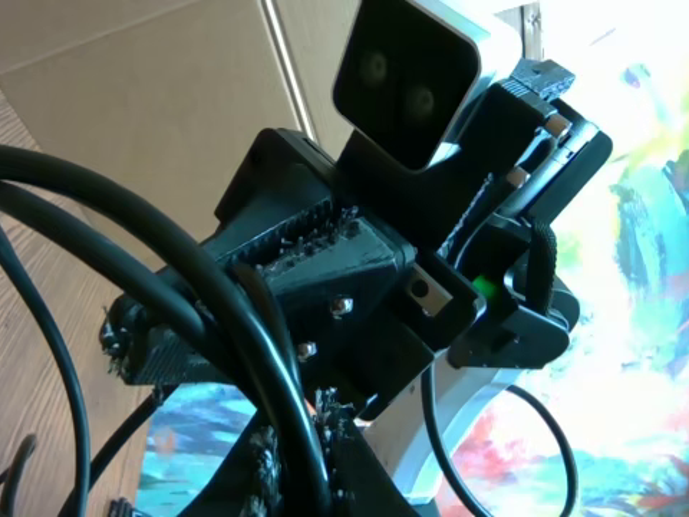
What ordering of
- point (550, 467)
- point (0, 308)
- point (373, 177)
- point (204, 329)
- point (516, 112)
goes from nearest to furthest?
point (204, 329)
point (516, 112)
point (373, 177)
point (0, 308)
point (550, 467)

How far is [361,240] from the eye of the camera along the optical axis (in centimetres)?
14.0

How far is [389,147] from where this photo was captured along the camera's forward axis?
0.472ft

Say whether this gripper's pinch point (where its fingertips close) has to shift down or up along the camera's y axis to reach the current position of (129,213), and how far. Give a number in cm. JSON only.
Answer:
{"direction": "up", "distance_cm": 4.1}

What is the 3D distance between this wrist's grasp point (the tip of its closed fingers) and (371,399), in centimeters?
7.2

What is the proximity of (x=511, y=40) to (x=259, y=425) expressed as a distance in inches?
4.66

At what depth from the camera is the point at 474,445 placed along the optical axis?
1494mm

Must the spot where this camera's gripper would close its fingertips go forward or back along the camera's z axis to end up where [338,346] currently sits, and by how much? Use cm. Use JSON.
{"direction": "forward", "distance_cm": 6.0}

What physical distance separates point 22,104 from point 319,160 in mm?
770

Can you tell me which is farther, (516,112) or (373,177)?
(373,177)

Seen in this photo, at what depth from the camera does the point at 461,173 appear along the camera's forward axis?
14.7 centimetres

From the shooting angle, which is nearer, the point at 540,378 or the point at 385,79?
the point at 385,79

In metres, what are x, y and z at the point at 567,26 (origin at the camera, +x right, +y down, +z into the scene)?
(0.376, -0.392, 0.814)

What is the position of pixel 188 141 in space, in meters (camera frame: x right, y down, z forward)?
(-0.270, -0.202, 0.789)

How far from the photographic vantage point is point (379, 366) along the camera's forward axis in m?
0.163

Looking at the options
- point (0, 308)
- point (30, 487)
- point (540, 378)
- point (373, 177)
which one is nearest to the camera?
point (373, 177)

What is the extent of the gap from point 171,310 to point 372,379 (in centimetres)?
10.1

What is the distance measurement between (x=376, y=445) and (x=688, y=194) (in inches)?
41.30

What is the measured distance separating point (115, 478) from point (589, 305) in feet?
3.667

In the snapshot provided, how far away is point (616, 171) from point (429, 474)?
2.878ft

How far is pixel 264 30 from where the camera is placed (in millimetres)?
720

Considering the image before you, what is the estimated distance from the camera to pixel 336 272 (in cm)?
13.0

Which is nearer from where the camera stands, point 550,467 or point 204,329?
point 204,329

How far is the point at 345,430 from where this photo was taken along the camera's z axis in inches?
3.10

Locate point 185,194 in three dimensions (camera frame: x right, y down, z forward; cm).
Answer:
(-29.3, -11.8, 84.0)

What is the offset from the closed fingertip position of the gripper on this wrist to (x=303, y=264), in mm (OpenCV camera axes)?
(-3, -32, 33)

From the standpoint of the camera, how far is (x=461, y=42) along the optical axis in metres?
0.120
